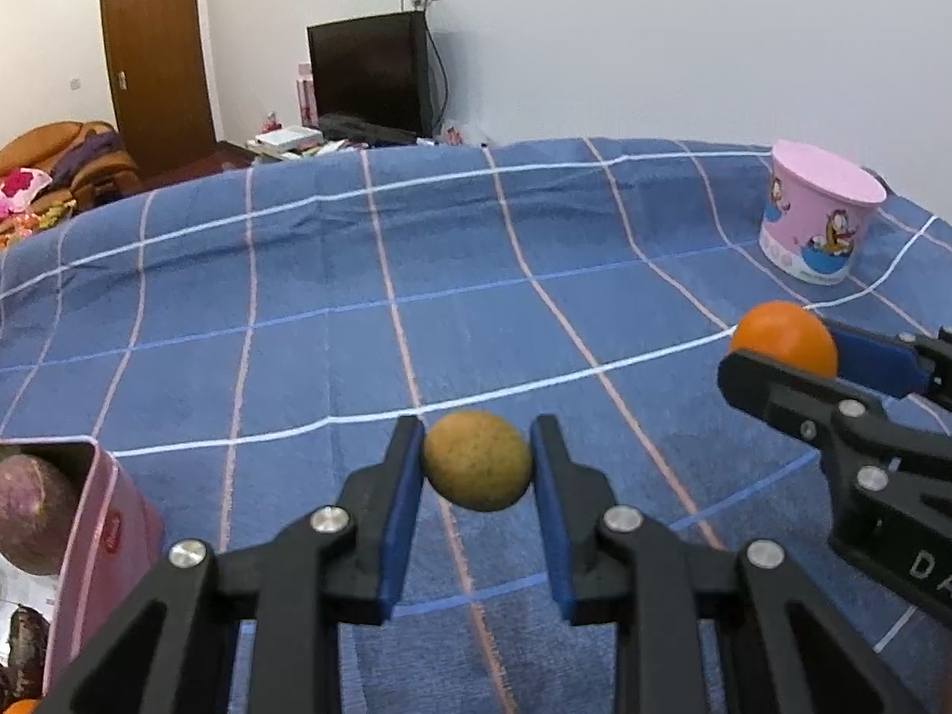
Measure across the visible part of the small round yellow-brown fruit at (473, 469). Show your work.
Actual size: about 2.3 cm
Edges: (459, 505), (495, 415)
Size in the image = sqrt((495 - 459)^2 + (505 - 415)^2) = 97 px
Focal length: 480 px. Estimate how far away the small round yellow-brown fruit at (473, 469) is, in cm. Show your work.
Depth = focal length * actual size / size in the image = 480 * 2.3 / 97 = 11.4 cm
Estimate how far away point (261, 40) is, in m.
2.459
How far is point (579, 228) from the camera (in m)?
0.335
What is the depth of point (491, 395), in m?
0.220
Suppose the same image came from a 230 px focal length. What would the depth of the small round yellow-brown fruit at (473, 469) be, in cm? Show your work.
Depth = focal length * actual size / size in the image = 230 * 2.3 / 97 = 5.5 cm
